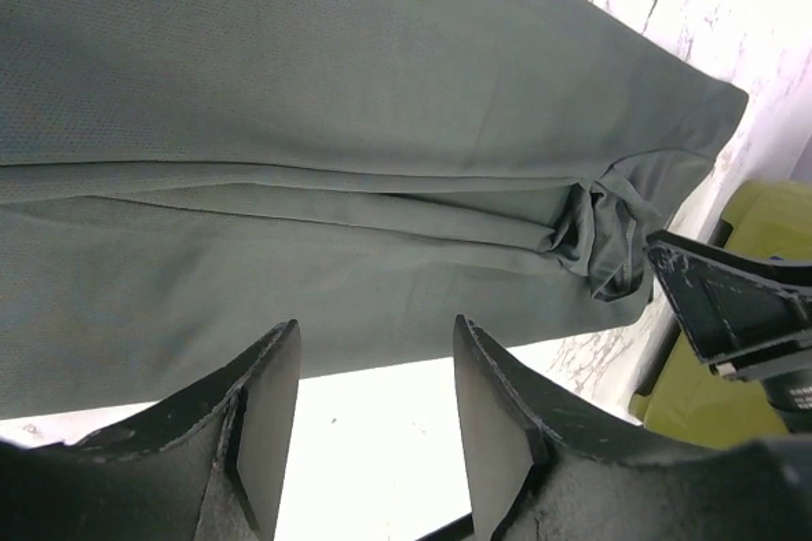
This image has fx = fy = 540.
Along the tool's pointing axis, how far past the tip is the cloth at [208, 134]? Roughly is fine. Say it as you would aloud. eight centimetres
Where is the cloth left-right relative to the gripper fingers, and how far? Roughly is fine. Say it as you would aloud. left: six centimetres
